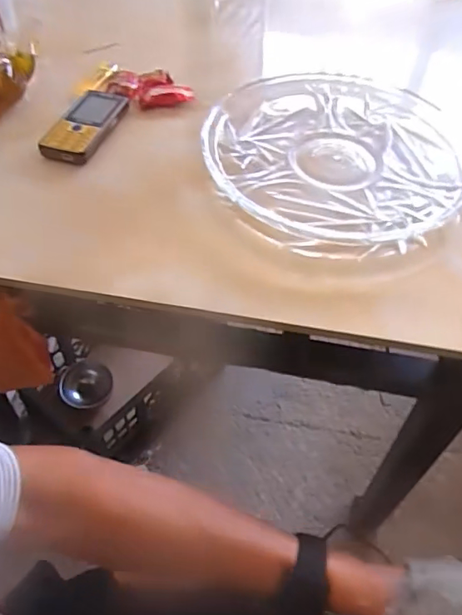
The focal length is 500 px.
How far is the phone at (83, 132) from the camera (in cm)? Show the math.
Edges: (111, 92), (55, 161)
Physical size across the view ≈ 10.1 cm
Size in pixels = √((111 - 55)² + (161 - 92)²) = 89 px
Distance = focal length · physical size / size in pixels = 500 · 10.1 / 89 = 56.7 cm
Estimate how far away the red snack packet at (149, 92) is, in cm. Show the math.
Edges: (105, 91), (192, 89)
Physical size across the view ≈ 11.0 cm
Size in pixels = √((192 - 105)² + (91 - 89)²) = 87 px
Distance = focal length · physical size / size in pixels = 500 · 11.0 / 87 = 63.2 cm
